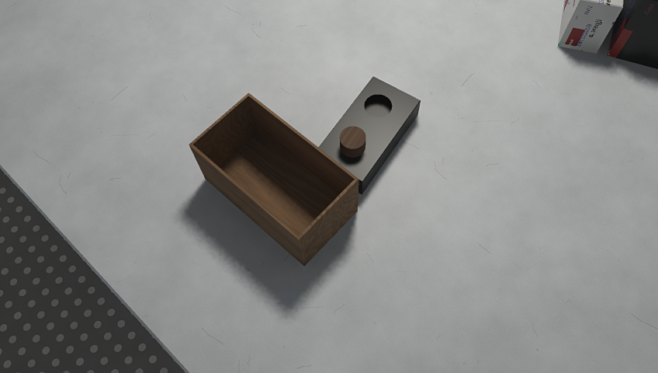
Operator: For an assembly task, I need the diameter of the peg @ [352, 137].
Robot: 2.0 centimetres
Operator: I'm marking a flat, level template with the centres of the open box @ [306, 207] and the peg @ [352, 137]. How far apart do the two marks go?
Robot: 6.5 centimetres
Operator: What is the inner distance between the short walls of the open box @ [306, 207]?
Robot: 10.6 centimetres
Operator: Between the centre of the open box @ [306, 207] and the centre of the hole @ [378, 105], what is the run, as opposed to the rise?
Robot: 10.4 centimetres
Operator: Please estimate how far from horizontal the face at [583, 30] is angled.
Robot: 90 degrees
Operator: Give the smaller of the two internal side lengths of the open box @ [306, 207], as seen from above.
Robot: 5.6 centimetres
